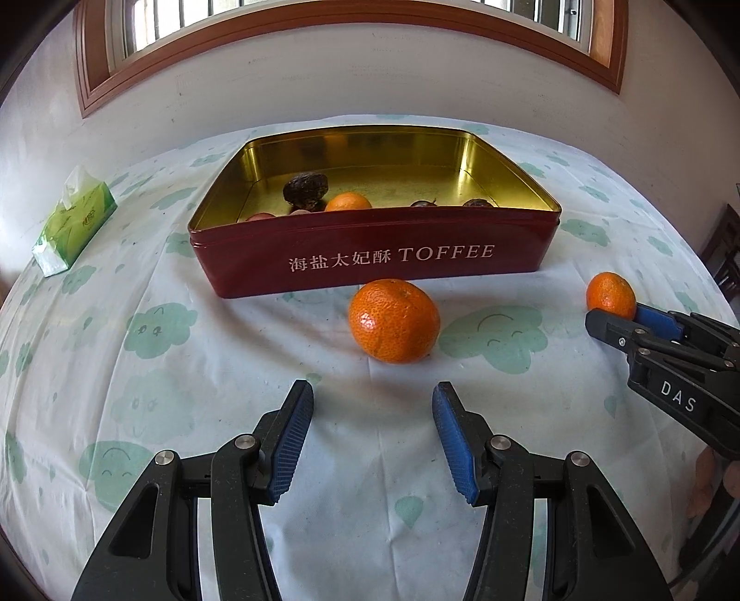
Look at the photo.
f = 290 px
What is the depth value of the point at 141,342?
14 cm
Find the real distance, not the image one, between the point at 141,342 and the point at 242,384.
9 cm
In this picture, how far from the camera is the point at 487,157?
23 cm
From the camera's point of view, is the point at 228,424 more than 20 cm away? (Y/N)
N
